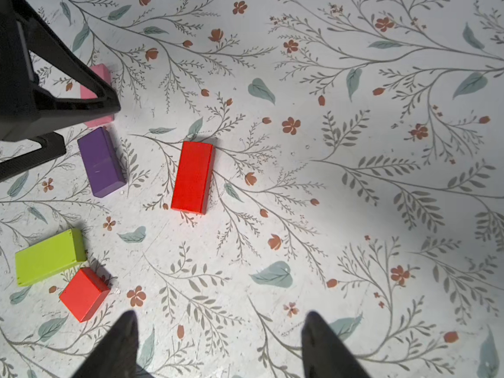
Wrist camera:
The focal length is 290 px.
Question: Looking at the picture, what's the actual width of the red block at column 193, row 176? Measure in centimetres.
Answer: 3.1cm

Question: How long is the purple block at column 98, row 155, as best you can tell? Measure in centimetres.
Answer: 6.2cm

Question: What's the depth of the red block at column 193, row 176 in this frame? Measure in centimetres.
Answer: 26.2cm

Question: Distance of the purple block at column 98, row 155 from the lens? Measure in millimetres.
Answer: 285mm

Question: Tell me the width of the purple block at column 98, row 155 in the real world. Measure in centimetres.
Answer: 3.3cm

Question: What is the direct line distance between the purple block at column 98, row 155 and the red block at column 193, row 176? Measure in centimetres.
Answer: 10.0cm

